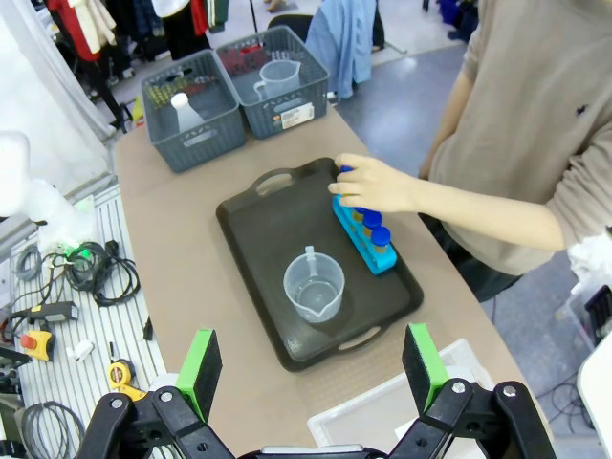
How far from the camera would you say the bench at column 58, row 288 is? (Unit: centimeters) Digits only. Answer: 83.8
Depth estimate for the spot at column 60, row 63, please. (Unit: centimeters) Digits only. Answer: 152.6
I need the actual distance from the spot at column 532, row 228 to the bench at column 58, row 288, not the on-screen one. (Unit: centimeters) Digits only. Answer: 115.7
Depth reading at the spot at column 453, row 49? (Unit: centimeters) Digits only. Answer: 239.4
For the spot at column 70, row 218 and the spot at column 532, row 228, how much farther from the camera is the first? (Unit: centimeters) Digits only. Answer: 38.1
